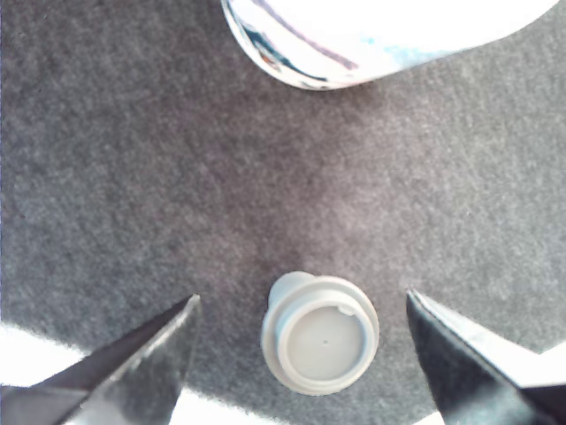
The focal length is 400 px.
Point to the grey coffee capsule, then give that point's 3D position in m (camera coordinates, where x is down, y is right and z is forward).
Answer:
[321,333], at (0.037, 0.011, 0.120)

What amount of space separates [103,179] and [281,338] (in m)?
0.08

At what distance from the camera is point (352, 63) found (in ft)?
0.30

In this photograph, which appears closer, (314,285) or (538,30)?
(314,285)

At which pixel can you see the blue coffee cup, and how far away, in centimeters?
[370,39], 7.6 centimeters

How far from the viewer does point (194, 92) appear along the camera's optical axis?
14.2cm

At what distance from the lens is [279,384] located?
163 millimetres

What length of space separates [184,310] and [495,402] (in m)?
0.08

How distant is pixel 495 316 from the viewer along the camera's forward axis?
17.9cm

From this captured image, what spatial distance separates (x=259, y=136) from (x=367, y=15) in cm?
8.0

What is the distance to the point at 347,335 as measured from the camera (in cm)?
12.1

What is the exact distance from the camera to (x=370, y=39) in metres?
0.08

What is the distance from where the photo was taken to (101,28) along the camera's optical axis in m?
0.13

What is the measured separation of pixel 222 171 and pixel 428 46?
89 millimetres

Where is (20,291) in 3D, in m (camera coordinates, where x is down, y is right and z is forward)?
(0.028, -0.092, 0.140)

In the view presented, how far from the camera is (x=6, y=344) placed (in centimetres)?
14.1

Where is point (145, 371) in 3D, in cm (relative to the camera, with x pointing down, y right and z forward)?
(3.8, -3.3, 9.5)

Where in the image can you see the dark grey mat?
[133,159]
